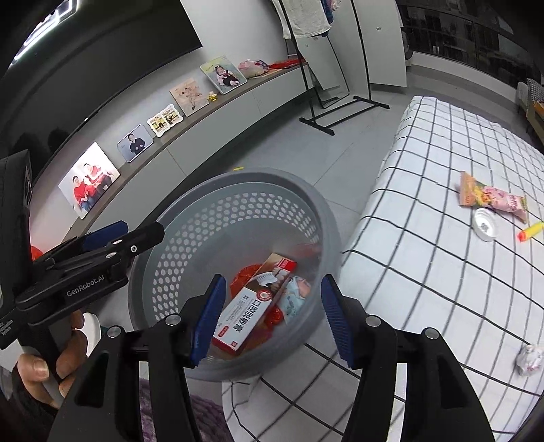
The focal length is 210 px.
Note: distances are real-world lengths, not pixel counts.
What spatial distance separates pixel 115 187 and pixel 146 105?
0.463 metres

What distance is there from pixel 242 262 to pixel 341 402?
12.55 inches

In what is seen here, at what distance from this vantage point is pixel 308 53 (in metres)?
1.078

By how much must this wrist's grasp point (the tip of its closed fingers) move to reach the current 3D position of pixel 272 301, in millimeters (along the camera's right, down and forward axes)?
(-3, 72, 188)

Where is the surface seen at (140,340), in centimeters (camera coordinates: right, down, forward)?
(-5.5, 4.4, 6.4)

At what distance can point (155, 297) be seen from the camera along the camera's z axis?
250mm

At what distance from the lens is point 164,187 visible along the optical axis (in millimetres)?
834

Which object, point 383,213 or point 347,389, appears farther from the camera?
point 383,213

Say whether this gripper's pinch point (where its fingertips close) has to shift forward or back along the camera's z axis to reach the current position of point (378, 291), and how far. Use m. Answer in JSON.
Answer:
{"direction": "forward", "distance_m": 0.028}

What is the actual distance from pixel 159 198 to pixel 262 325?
2.586 ft

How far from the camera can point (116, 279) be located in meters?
0.095

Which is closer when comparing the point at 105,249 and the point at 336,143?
the point at 105,249

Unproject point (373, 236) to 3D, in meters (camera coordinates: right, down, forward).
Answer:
(0.099, 0.004, 0.189)

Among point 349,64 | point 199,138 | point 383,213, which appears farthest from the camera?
point 349,64

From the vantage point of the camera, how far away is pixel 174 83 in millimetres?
824

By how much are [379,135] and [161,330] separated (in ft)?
4.135

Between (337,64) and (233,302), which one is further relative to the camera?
(337,64)

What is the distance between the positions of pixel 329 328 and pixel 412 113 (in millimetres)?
423

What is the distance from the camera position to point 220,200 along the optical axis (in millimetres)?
320

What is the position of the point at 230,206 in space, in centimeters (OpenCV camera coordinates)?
(-6.9, -4.1, 33.1)

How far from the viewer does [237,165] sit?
3.831 ft

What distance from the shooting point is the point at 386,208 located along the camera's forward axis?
0.662 ft

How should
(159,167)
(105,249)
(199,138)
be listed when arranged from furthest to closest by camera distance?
(199,138)
(159,167)
(105,249)

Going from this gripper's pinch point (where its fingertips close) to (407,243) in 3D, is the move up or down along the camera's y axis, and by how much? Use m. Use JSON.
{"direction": "up", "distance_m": 0.025}

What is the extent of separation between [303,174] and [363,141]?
416 mm

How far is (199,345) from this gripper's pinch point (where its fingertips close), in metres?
0.068

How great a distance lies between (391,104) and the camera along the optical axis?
1.171m
